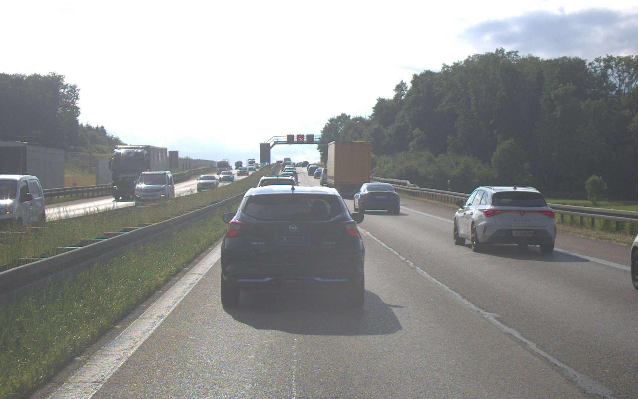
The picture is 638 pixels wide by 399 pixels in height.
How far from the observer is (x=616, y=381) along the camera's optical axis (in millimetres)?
8837

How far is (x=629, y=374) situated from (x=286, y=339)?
11.1 ft

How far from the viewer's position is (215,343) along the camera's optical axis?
10798 millimetres

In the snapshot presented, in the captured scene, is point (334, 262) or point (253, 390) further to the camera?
point (334, 262)

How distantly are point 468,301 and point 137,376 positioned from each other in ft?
22.0

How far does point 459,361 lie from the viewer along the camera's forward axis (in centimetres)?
975

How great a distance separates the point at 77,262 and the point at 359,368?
4445 millimetres

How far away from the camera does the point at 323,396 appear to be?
8163mm

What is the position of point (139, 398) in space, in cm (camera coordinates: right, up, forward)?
(-126, -144, 811)

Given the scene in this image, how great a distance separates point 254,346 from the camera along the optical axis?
10.7 meters

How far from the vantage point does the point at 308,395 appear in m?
8.25

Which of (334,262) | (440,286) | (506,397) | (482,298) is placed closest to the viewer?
(506,397)

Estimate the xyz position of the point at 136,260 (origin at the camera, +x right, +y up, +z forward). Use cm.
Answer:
(-239, -86, 1512)

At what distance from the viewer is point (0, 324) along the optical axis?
950 centimetres

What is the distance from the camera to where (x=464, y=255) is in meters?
23.7

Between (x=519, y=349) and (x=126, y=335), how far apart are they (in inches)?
152

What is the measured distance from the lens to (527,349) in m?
10.4

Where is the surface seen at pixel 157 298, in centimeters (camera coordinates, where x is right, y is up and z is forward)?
(-210, -135, 1495)

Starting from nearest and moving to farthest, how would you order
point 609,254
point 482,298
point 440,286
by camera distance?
point 482,298 < point 440,286 < point 609,254

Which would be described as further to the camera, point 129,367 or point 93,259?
point 93,259

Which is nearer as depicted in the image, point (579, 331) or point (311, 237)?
point (579, 331)

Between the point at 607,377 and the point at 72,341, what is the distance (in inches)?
176

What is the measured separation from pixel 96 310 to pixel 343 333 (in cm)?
250
